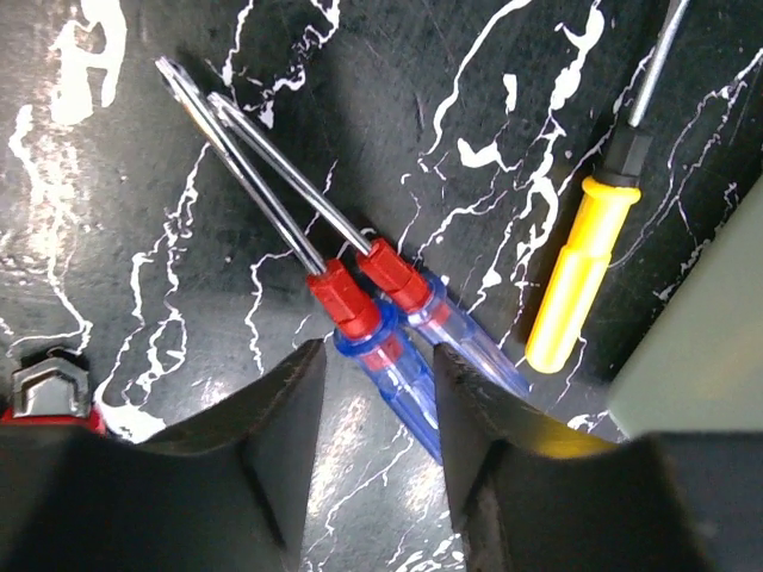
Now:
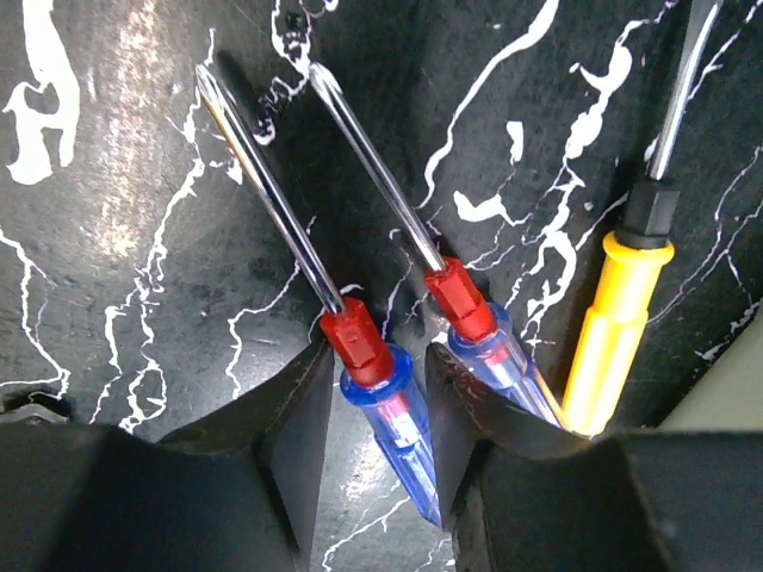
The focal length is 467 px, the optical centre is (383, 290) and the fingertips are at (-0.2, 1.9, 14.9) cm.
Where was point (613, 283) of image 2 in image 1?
[589, 219]
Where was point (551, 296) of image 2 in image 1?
[537, 239]
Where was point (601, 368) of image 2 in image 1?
[569, 303]
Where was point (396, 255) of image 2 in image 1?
[406, 199]
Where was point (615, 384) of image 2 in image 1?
[580, 317]
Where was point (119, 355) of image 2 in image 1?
[143, 305]
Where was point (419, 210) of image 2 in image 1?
[427, 156]
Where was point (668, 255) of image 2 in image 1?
[636, 195]
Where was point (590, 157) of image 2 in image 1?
[571, 109]
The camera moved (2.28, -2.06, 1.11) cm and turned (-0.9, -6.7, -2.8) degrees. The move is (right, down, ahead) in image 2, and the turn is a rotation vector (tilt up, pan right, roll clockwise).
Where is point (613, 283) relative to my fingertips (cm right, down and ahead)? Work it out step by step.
In image 1: (589, 219)
Lens distortion: small
Corrected for the turn = (589, 219) rotated by (0.9, 6.7, 2.8) degrees = (662, 219)
Disparity in y = 219 - 283 = -64 px
Pixels from centre = 219 - 290 = -71 px
Depth = (focal length * move down - pixels from centre * move ahead) / disparity = (467 * (-2.06) - (-71) * 1.11) / (-64) = (-962.02 - (-78.81)) / (-64) = -883.21 / (-64) = 13.8 cm
Right of the camera = (x - centre x) * depth / focal length = (613 - 383) * 13.8 / 467 = 6.8 cm
Down from the camera = (y - centre y) * depth / focal length = (283 - 290) * 13.8 / 467 = -0.2 cm
From the fingertips = (right, down, depth) - fingertips = (6.8, -0.2, 13.8) - (-0.2, 1.9, 14.9) = (7.0, -2.1, -1.1) cm
Would closing now pinch that exact spot? no
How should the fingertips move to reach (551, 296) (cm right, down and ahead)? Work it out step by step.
In image 1: (537, 239)
Lens distortion: small
Corrected for the turn = (537, 239) rotated by (0.9, 6.7, 2.8) degrees = (603, 238)
Disparity in y = 238 - 296 = -58 px
Pixels from centre = 238 - 290 = -52 px
Depth = (focal length * move down - pixels from centre * move ahead) / disparity = (467 * (-2.06) - (-52) * 1.11) / (-58) = (-962.02 - (-57.72)) / (-58) = -904.3 / (-58) = 15.6 cm
Right of the camera = (x - centre x) * depth / focal length = (551 - 383) * 15.6 / 467 = 5.6 cm
Down from the camera = (y - centre y) * depth / focal length = (296 - 290) * 15.6 / 467 = 0.2 cm
From the fingertips = (right, down, depth) - fingertips = (5.6, 0.2, 15.6) - (-0.2, 1.9, 14.9) = (5.8, -1.7, 0.7) cm
Would closing now pinch that exact spot? no
